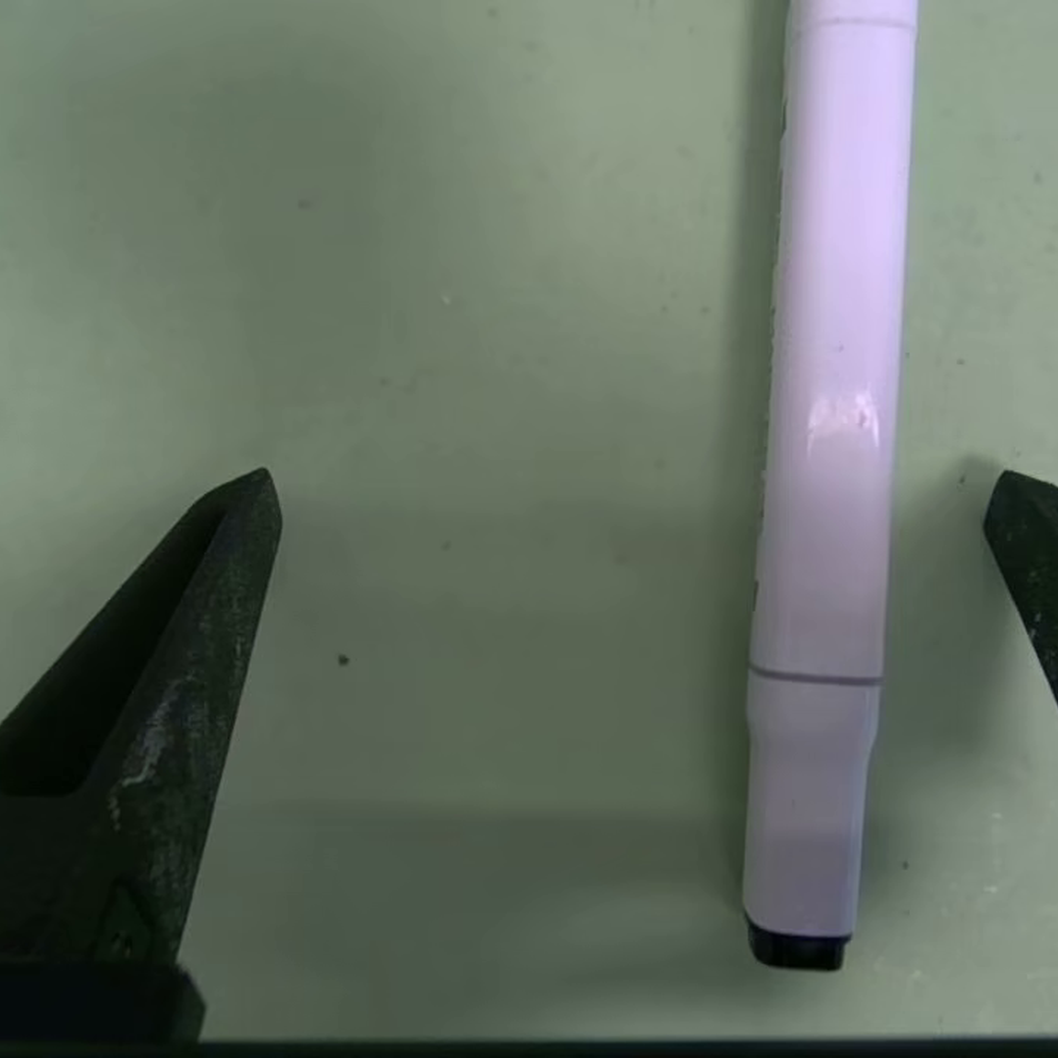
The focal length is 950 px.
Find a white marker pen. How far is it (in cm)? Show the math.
Position in the image: (830, 484)
Endpoints: (765, 479), (892, 486)
Size in pixels = sqrt((892 - 765)^2 + (486 - 479)^2) = 127 px
Actual size ≈ 1.6 cm
Distance from the camera = focal length * actual size / size in pixels = 950 * 1.6 / 127 = 12.0 cm
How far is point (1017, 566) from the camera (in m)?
0.116
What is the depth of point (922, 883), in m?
0.133
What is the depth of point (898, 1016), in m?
0.133
